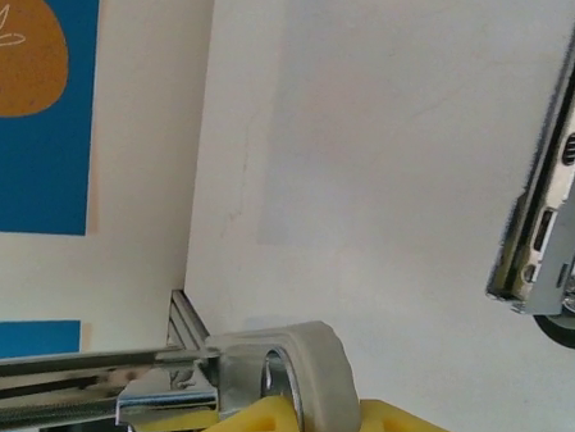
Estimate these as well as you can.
(1) Does the point at (154, 422) lie farther from the camera than the point at (284, 299)?
Solution: no
(2) the depth at the point at (97, 264), in cm? Round it. Number only.
Solution: 72
(3) how far is it the point at (154, 422) to the point at (284, 299)
Report lengths in cm. Round it. Number only.
Solution: 23
(4) Need to know if the point at (304, 237) is further from the camera than the point at (484, 415).
Solution: yes
(5) What is the Euclidean distance between the point at (304, 237) and the point at (149, 260), in cm? Round it. Number only.
Solution: 45
(6) Depth estimate for the point at (542, 405), please. Report lengths in cm. Round it. Number only.
Solution: 17
(7) Tell me the distance between the camera and the point at (149, 260). Report lengths in cm. Round it. Number only.
Solution: 75
(8) In three-dimensional space, how far apart are the point at (542, 405) and the point at (97, 264), in cm? Round it. Number only.
Solution: 66
